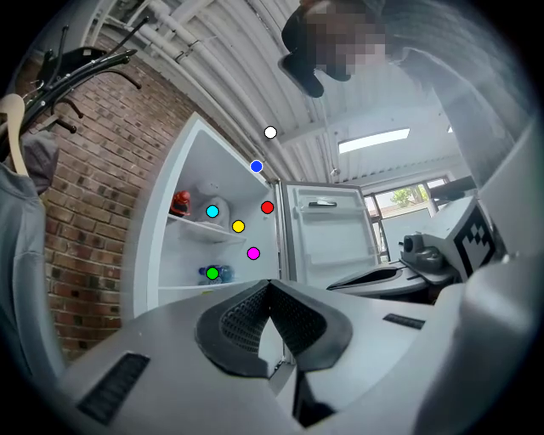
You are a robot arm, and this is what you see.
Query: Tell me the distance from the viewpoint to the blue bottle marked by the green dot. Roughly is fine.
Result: 55 cm
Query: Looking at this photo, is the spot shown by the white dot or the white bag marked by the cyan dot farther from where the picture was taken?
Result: the spot shown by the white dot
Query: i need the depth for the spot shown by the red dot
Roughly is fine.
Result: 61 cm
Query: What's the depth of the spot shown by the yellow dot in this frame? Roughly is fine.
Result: 66 cm
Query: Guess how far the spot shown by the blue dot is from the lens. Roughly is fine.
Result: 190 cm
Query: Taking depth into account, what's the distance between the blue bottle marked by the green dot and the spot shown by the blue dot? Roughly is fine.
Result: 172 cm
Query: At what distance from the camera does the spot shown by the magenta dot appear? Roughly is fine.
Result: 58 cm
